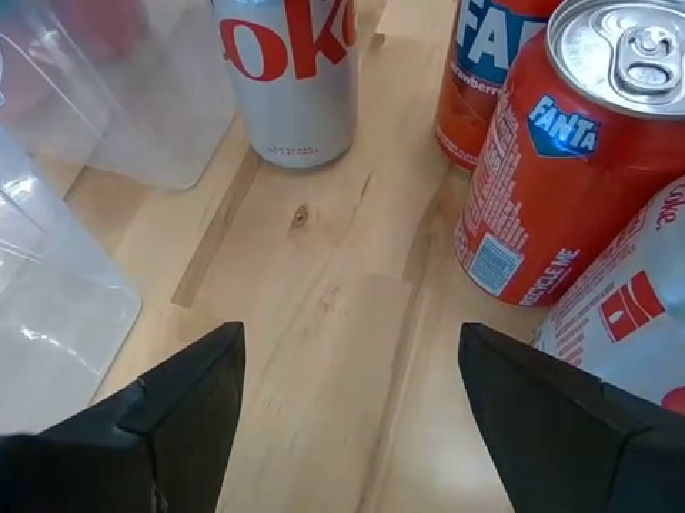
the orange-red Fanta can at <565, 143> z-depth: 0.13 m
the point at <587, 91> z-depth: 0.13 m
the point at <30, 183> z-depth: 0.14 m
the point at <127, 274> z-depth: 0.23 m
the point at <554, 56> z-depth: 0.13 m
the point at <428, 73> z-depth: 0.29 m
